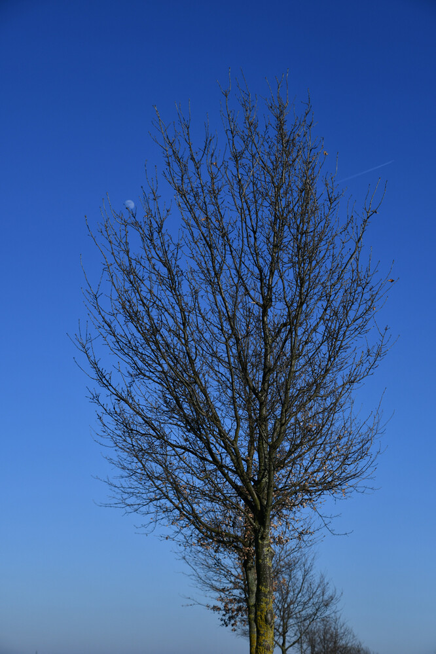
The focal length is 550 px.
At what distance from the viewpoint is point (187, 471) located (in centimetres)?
710

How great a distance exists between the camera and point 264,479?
687 centimetres

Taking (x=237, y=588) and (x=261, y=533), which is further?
(x=237, y=588)

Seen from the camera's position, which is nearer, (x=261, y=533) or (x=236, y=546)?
(x=261, y=533)

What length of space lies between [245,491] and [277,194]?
3.73 metres

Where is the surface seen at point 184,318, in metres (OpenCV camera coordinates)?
(-0.42, -0.11, 6.97)

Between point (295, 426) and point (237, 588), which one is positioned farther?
point (237, 588)

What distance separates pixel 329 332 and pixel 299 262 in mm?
979

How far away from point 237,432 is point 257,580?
1729 mm

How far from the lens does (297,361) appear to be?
6949 millimetres

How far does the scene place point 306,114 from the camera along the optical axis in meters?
7.53

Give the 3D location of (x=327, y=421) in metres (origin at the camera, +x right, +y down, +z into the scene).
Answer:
(1.35, 1.17, 6.85)

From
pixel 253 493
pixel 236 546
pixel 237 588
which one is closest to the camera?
pixel 253 493

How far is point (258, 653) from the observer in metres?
6.30

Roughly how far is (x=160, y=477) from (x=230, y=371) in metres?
1.57

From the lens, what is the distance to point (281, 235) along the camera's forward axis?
22.9 ft

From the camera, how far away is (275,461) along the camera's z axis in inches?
266

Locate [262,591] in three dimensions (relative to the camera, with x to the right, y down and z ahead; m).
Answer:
(0.52, 3.04, 6.37)

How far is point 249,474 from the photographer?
23.1 ft

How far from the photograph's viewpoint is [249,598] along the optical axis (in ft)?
41.5

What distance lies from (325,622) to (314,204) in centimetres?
3028

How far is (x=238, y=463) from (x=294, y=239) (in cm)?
282

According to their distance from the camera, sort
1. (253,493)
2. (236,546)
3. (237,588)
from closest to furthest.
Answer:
(253,493), (236,546), (237,588)
